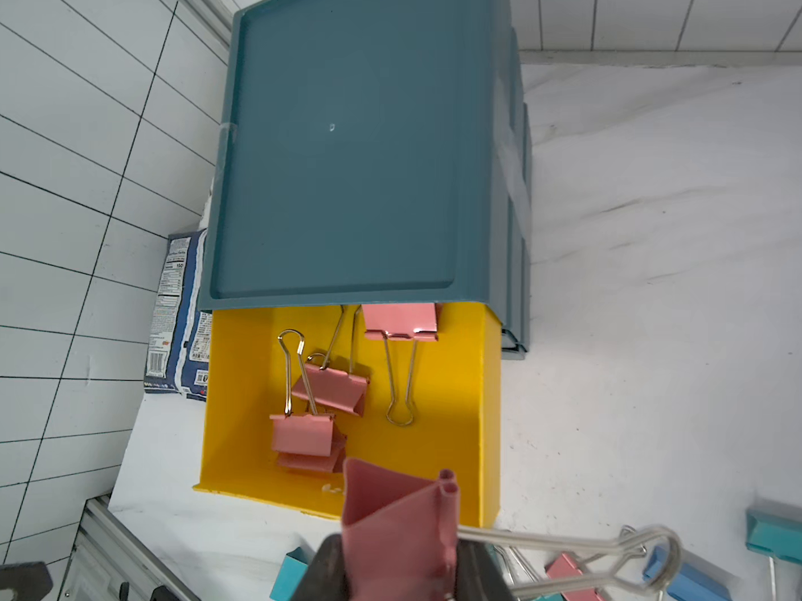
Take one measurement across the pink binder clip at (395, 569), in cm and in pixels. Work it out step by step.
Real span: about 2.4 cm
Edges: (345, 567), (454, 573)
Span in the image = sqrt((454 - 345)^2 + (573 - 567)^2) = 109 px
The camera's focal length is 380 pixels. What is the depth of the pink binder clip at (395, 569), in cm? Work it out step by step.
Distance from the camera = focal length * real span / span in the image = 380 * 2.4 / 109 = 8.4 cm
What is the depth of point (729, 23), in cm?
33.0
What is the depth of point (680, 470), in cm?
31.6
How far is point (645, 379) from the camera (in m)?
0.335
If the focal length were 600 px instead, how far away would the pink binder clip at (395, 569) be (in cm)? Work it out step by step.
Distance from the camera = focal length * real span / span in the image = 600 * 2.4 / 109 = 13.2 cm
